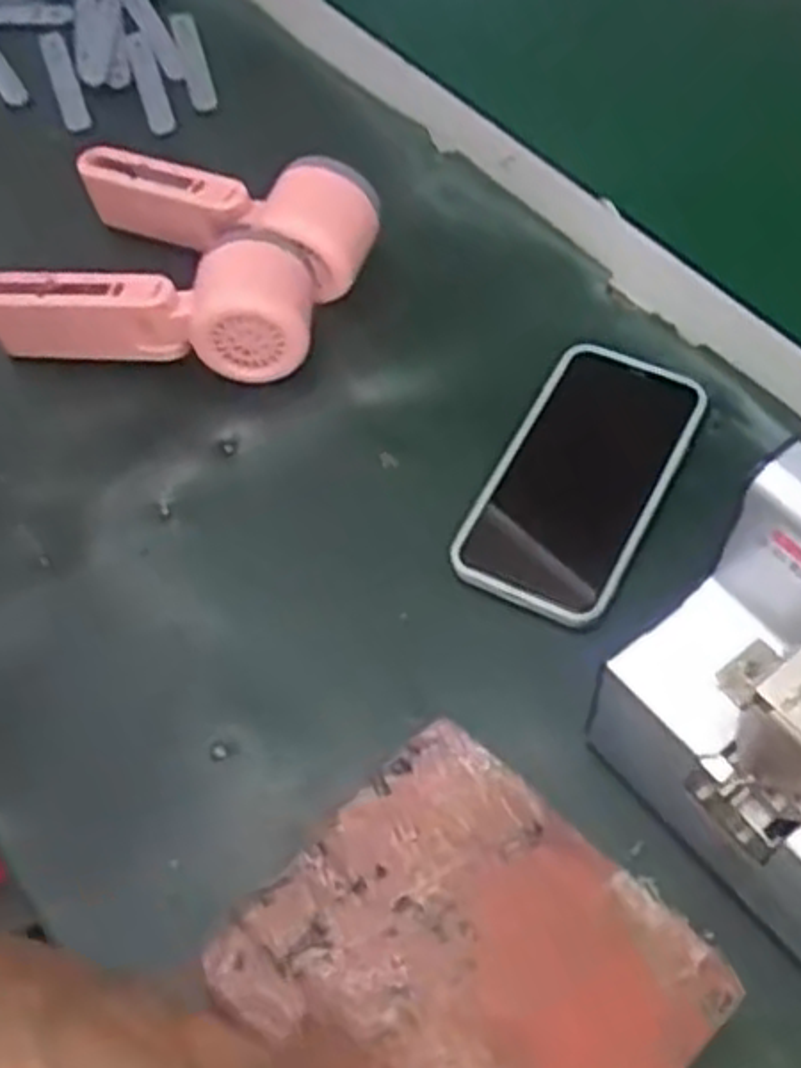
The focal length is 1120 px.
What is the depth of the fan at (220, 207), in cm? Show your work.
Edge pixels: (79, 153), (367, 258)
Physical span ≈ 15.7 cm
Span in the image = √((367 - 79)² + (258 - 153)²) = 307 px
Distance from the camera = focal length · physical span / span in the image = 1120 · 15.7 / 307 = 57.3 cm
